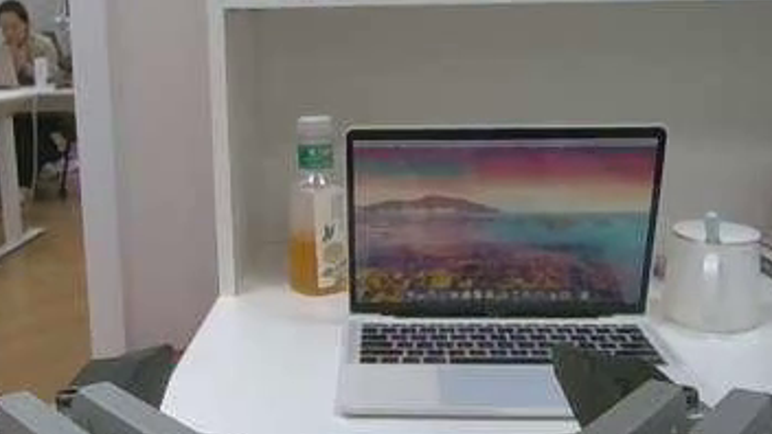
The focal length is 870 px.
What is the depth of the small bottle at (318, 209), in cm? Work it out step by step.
Physical size ≈ 20.3 cm
Edge pixels: (318, 117), (318, 294)
Size in pixels = 294 - 117 = 177 px
Distance from the camera = focal length · physical size / size in pixels = 870 · 20.3 / 177 = 99.8 cm
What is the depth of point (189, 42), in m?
1.202
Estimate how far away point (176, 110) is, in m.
1.221
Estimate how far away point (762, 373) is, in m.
0.758
